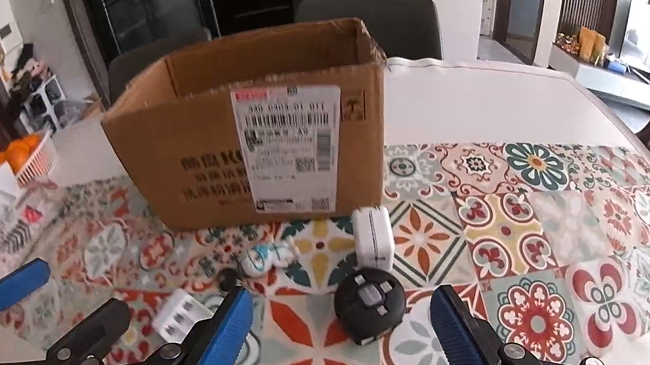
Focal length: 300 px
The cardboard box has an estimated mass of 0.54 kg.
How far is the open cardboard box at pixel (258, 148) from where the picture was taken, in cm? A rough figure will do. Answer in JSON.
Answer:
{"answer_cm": 22}
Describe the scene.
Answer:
An open cardboard box stands on a table with a colourful patterned covering, with a round black object and a few small white items in front of it. Orange fruit sits in a basket at the left, and chairs and other furniture are in the background. Parts of a gripper with blue pads show along the bottom edge.
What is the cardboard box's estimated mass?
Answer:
0.54 kg
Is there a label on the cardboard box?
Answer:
Yes, a white one.
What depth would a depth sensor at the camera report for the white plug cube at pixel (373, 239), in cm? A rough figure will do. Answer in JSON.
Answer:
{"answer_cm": 22}
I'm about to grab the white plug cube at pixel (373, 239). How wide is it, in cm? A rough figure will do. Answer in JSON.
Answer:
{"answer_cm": 3}
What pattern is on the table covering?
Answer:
It has a patchwork of colourful tiles with floral and geometric designs.
